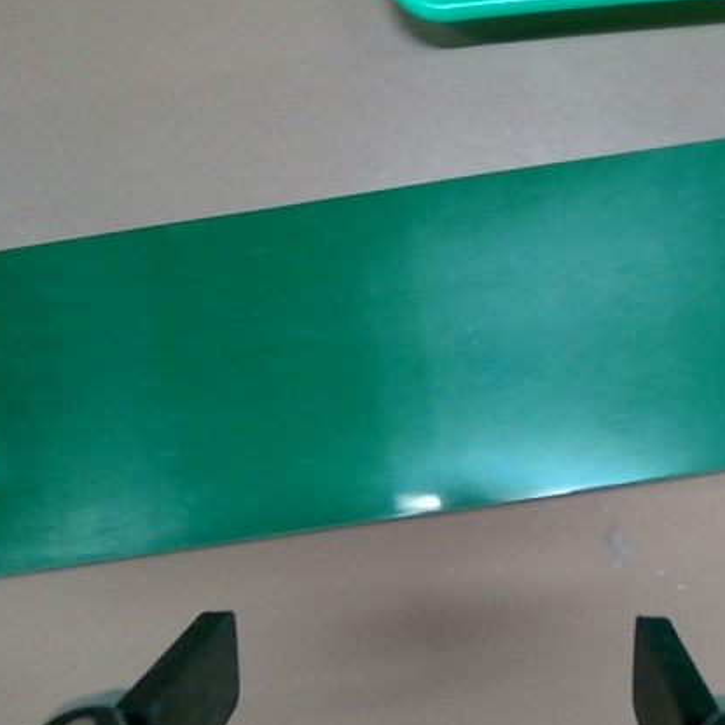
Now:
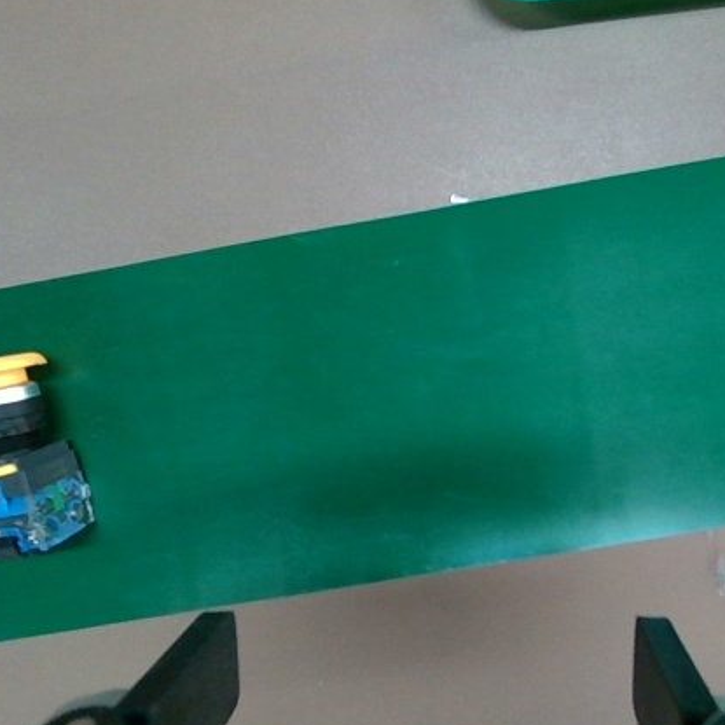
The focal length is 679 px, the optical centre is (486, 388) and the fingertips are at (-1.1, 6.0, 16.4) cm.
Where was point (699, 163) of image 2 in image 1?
[572, 162]
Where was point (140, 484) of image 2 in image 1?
[26, 447]
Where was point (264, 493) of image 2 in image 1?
[140, 457]
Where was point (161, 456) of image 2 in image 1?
[48, 421]
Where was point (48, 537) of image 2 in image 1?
out of view
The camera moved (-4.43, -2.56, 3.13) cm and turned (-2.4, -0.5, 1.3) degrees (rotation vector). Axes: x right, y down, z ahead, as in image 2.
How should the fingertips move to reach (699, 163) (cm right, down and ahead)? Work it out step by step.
In image 1: (572, 162)
Lens distortion: small
Corrected for the turn = (572, 162) rotated by (2.4, 0.5, -1.3) degrees = (574, 128)
Shift in x = 574 − 699 = -125 px
Pixels from centre = 574 − 486 = 88 px
Depth = (focal length × move right − pixels from centre × move ahead) / shift = (679 × (-4.43) − 88 × 3.13) / (-125) = (-3007.97 − 275.44) / (-125) = -3283.41 / (-125) = 26.3 cm
Right of the camera = (x − centre x) × depth / focal length = (699 − 486) × 26.3 / 679 = 8.3 cm
Down from the camera = (y − centre y) × depth / focal length = (163 − 388) × 26.3 / 679 = -8.7 cm
Offset = (right, down, depth) − fingertips = (8.3, -8.7, 26.3) − (-1.1, 6.0, 16.4) = (9.4, -14.7, 9.9) cm
Between the fingers? no
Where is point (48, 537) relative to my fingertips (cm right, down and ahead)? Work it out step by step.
In image 1: out of view, so can't triangulate
Depth ≈ 26.7 cm
Right of the camera ≈ -17.5 cm
Down from the camera ≈ 5.9 cm
Offset = (right, down, depth) − fingertips = (-17.5, 5.9, 26.7) − (-1.1, 6.0, 16.4) = (-16.4, -0.1, 10.3) cm
Between the fingers? no
